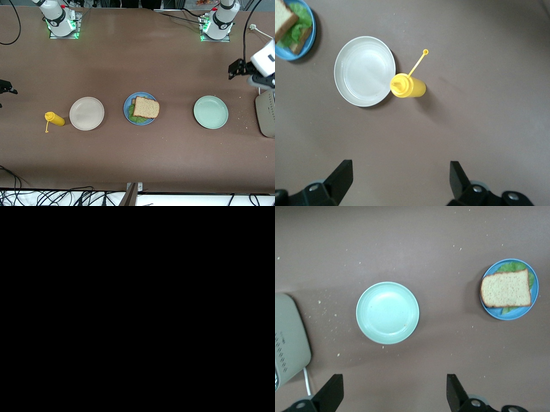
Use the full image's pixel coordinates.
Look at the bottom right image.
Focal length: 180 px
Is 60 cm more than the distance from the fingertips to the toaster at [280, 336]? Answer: Yes
